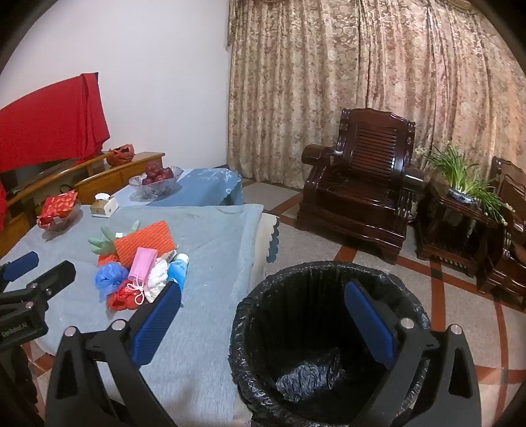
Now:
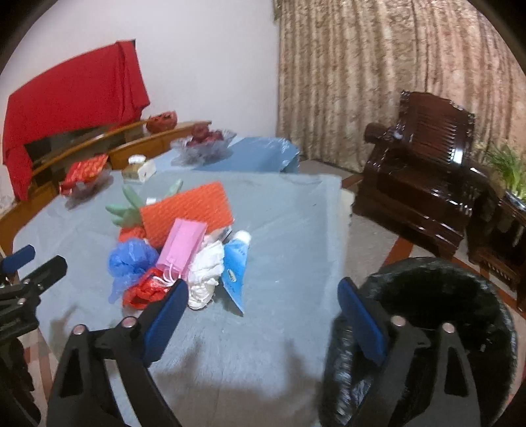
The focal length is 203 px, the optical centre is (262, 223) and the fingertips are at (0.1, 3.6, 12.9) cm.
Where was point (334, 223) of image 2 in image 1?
[247, 243]
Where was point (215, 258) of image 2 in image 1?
[162, 270]
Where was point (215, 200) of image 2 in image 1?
[162, 234]
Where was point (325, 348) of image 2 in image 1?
[232, 322]
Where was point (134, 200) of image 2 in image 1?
[109, 235]
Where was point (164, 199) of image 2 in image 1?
[129, 234]
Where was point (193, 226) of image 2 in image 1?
[148, 252]
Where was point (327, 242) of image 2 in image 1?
[238, 257]
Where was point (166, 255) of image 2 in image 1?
[133, 270]
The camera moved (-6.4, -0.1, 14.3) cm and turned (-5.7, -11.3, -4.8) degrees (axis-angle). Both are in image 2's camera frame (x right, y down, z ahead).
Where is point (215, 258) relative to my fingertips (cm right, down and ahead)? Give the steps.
Same point in image 1: (162, 270)
Lens distortion: too large to triangulate
Depth ~ 21.1 cm
Right of the camera = (x - centre x) * depth / focal length = (215 - 262) * 21.1 / 203 = -4.9 cm
Down from the camera = (y - centre y) * depth / focal length = (258 - 223) * 21.1 / 203 = 3.6 cm
Offset = (right, down, depth) - fingertips = (-4.9, 3.6, 21.1) - (0.1, 3.6, 12.9) = (-5.0, 0.0, 8.2) cm
Would the fingertips close on that exact spot? no
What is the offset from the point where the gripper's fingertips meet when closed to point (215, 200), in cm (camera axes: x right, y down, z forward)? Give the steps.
Same point in image 1: (162, 234)
Lens distortion: small
Corrected for the turn = (162, 234) rotated by (5.7, 11.3, 4.8) degrees = (208, 207)
Parallax in x = 208 - 215 = -7 px, too small to triangulate
Depth ~ 28.5 cm
Right of the camera ~ -6.8 cm
Down from the camera ~ -3.3 cm
Offset = (right, down, depth) - fingertips = (-6.8, -3.3, 28.5) - (0.1, 3.6, 12.9) = (-6.9, -6.9, 15.6) cm
Would the fingertips close on that exact spot? no
